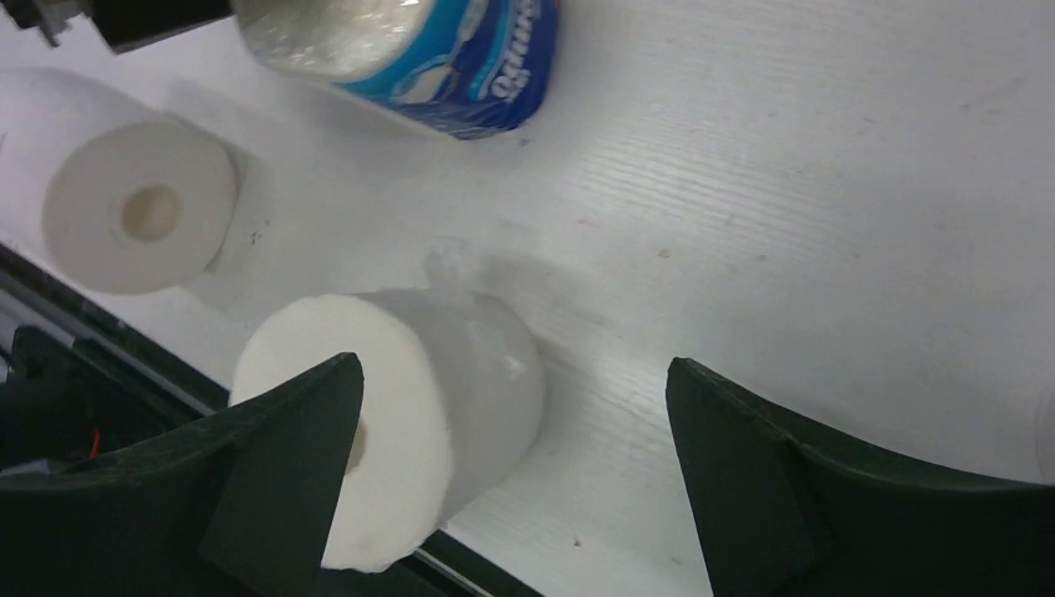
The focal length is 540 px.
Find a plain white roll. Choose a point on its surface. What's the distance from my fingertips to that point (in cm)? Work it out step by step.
Where the fingertips would meet: pixel (512, 364), depth: about 14.9 cm
Plain white roll: pixel (452, 366), depth: about 20.7 cm
Forward = object depth - fingertip depth = 20.7 - 14.9 = 5.8 cm
Right of the fingertips: about -2.4 cm
Down from the fingertips: about 0.8 cm
Distance = sqrt(forward^2 + right^2 + down^2) = sqrt(5.8^2 + (-2.4)^2 + 0.8^2) = 6.3 cm
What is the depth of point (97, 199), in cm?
29.2
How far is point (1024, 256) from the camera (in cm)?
20.9
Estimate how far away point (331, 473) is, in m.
0.12
